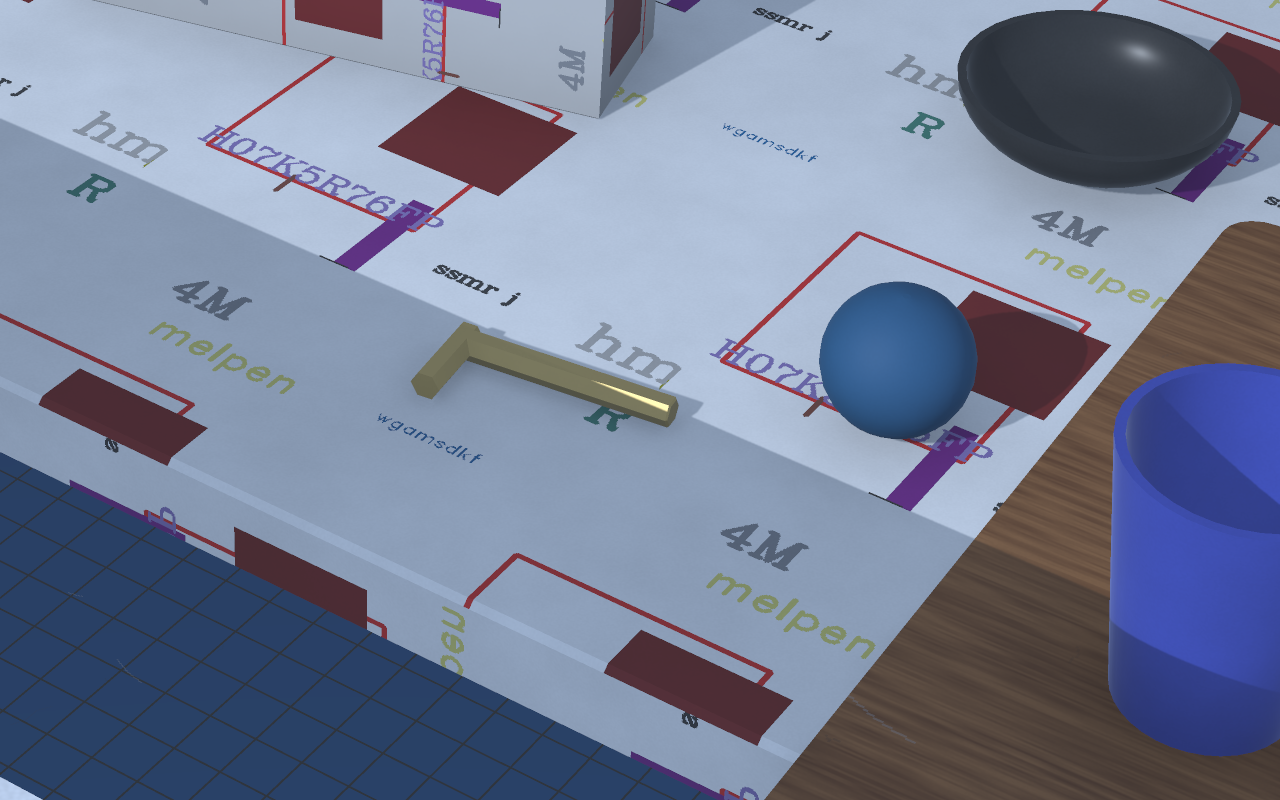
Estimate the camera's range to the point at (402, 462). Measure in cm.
91.2
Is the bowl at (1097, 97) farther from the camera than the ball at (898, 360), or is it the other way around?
bowl
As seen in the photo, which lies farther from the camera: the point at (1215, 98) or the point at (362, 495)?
point at (1215, 98)
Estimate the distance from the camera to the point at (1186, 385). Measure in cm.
82.9
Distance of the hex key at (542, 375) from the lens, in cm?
93.9
